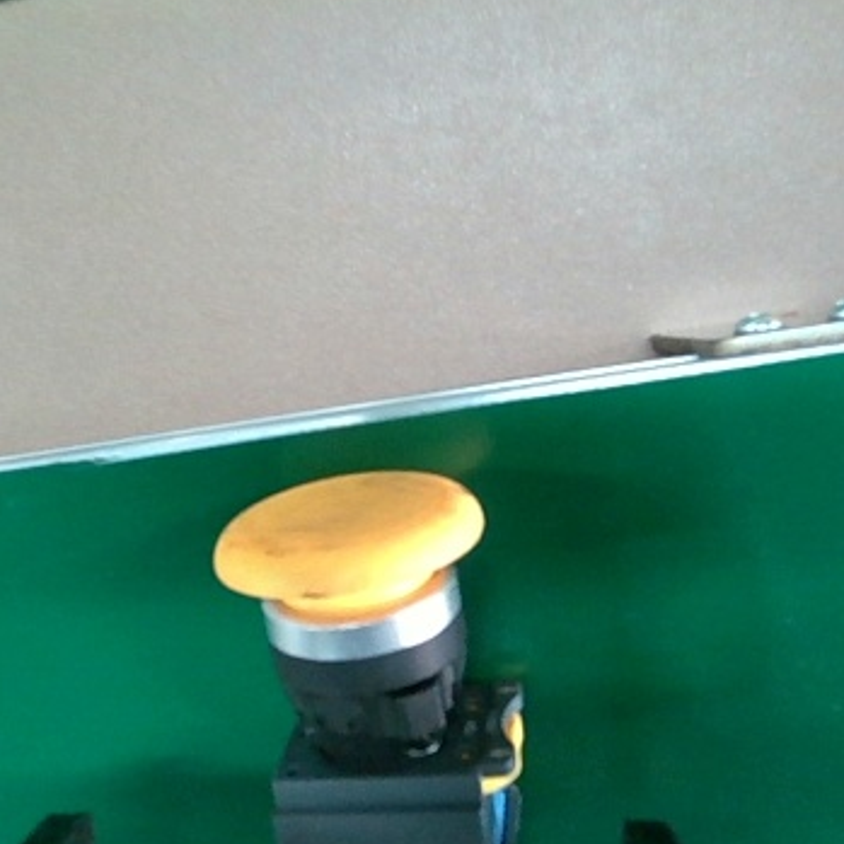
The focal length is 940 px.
### With sorted(objs, key=lambda o: o.x), would the green tray at pixel 840,613 appear before or after a detection at the image's centre column?
[A] before
[B] after
[B]

### Looking at a transparency of this image from the side where it reads correctly, is the green tray at pixel 840,613 to the left or right?
[A] left
[B] right
[B]

